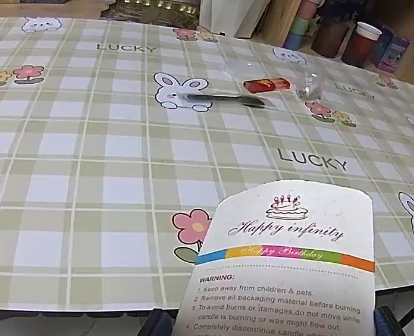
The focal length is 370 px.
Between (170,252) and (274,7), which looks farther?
(274,7)

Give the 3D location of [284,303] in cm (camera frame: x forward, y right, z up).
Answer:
(10.5, 2.3, -4.2)

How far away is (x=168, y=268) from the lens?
0.841 ft

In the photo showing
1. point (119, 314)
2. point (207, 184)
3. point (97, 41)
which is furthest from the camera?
point (97, 41)

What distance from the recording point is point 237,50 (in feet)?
2.08

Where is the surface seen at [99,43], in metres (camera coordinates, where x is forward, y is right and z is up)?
(0.531, -0.171, 0.194)

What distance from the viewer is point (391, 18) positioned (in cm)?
95.1

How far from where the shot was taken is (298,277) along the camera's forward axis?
0.11 m

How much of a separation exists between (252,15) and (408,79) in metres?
0.49

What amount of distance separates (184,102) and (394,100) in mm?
473

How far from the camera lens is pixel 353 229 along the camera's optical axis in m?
0.13

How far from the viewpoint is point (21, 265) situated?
22.9 centimetres

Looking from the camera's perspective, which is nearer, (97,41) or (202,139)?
(202,139)

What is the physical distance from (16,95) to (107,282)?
27.2cm

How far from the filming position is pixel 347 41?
0.86 metres

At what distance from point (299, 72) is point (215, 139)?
310 mm

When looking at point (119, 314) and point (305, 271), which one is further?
point (119, 314)

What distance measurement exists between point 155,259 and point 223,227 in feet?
0.45

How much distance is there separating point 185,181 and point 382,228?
0.681 ft

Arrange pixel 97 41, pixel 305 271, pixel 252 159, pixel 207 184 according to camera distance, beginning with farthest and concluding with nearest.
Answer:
pixel 97 41 → pixel 252 159 → pixel 207 184 → pixel 305 271

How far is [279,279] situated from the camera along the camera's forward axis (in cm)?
11.3

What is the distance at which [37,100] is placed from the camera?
15.07 inches

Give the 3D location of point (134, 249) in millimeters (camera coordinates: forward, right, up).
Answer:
(263, -54, -59)
